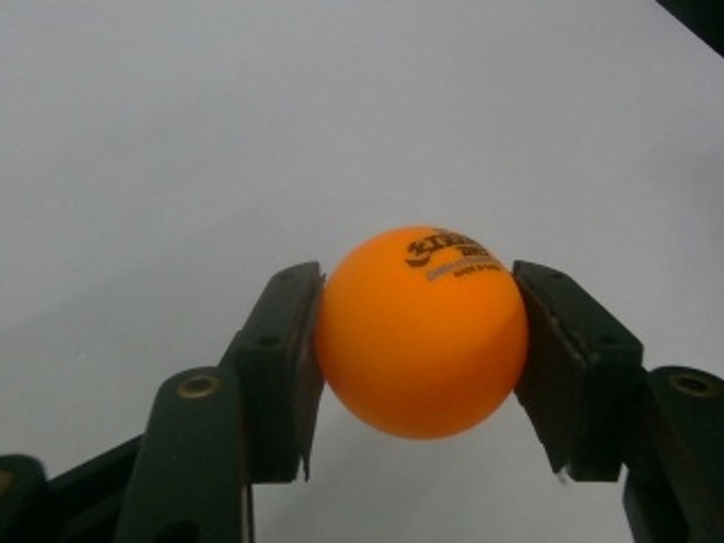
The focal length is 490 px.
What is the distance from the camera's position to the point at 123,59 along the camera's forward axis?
0.226 metres

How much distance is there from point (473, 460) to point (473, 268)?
13.5cm

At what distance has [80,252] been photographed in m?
0.179

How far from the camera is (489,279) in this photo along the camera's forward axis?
7.3 cm

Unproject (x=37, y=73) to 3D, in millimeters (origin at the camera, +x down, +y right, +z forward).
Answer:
(-84, -138, 209)

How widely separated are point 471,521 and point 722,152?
316 mm

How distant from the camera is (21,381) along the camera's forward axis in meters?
0.155

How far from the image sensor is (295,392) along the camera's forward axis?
74 millimetres

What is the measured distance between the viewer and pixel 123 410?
0.159 meters

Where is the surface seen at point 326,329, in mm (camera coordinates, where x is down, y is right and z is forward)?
(10, -6, 86)

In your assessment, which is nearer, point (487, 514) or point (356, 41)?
point (487, 514)

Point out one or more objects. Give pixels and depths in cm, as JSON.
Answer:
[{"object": "orange ping-pong ball", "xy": [421, 333], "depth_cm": 6.9}]

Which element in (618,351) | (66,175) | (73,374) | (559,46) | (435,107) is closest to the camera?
(618,351)

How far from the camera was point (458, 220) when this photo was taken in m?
0.237

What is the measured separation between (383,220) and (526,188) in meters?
0.089

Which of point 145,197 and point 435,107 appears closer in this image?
point 145,197

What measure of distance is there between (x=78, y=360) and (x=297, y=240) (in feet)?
0.297

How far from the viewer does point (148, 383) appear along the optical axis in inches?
6.50
